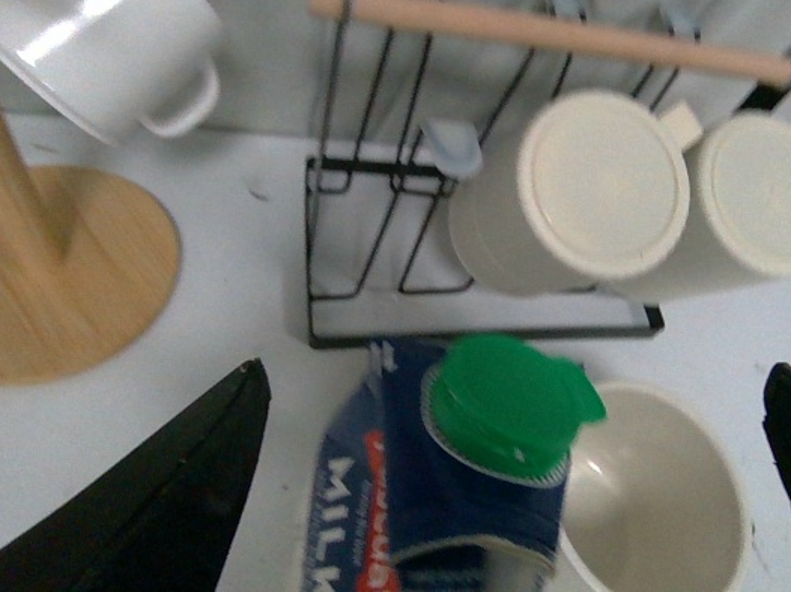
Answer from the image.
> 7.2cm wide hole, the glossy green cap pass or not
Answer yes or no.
Yes
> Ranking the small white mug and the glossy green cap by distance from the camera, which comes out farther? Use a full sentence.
Checking the small white mug against the glossy green cap, the farther from the camera turns out to be the small white mug.
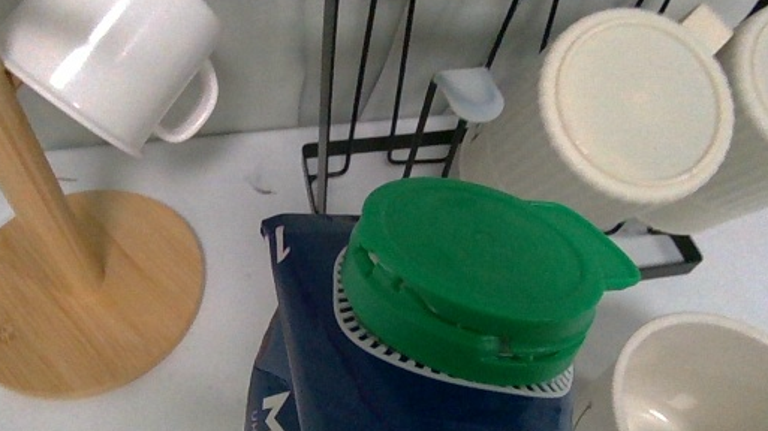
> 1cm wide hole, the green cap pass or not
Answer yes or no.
No
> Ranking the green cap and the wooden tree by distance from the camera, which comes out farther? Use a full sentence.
Checking the green cap against the wooden tree, the farther from the camera turns out to be the wooden tree.
